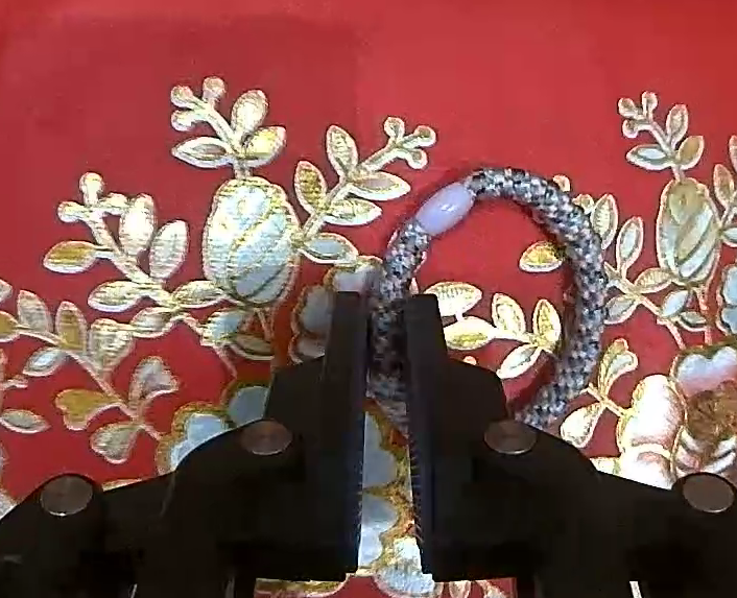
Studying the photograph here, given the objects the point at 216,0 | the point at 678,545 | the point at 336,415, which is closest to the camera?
the point at 678,545

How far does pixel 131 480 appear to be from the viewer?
0.433ft

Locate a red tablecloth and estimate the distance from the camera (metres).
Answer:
(138, 45), 0.128 metres

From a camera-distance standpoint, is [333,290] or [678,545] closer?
[678,545]

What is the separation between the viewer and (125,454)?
5.18 inches

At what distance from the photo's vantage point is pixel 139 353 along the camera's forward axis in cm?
13.1

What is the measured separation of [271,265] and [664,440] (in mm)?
103

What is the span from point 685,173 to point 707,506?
0.10m

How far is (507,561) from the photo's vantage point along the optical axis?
0.07 meters

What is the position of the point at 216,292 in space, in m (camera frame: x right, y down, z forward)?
(-0.032, -0.001, 0.133)

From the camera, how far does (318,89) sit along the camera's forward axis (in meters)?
0.13

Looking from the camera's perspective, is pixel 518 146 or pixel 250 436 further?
pixel 518 146

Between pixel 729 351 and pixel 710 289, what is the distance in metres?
0.02

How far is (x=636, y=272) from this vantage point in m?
0.14

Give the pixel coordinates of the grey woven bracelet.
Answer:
(581, 274)

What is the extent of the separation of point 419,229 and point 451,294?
1.6 cm

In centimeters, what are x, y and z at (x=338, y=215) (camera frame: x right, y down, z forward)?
(-0.6, -1.8, 13.5)

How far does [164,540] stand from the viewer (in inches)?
2.76

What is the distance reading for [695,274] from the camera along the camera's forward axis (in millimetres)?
145
